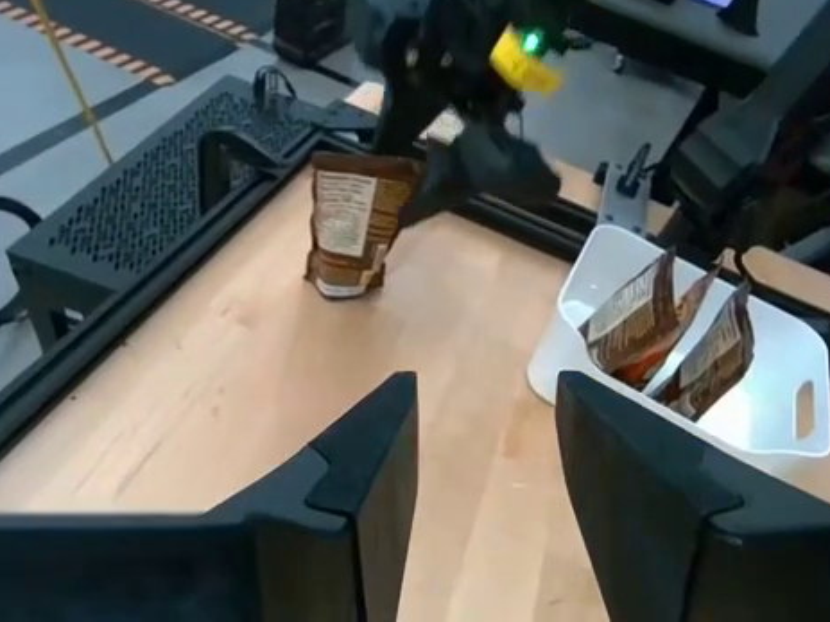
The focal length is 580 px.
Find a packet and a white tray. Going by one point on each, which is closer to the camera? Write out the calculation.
Packet: pixel (361, 183), depth ≈ 39.0 cm
White tray: pixel (752, 418), depth ≈ 46.5 cm
Comparison: 39.0 < 46.5
Answer: packet
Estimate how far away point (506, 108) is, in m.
0.332
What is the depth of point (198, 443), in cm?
34.0
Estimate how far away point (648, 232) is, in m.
0.601
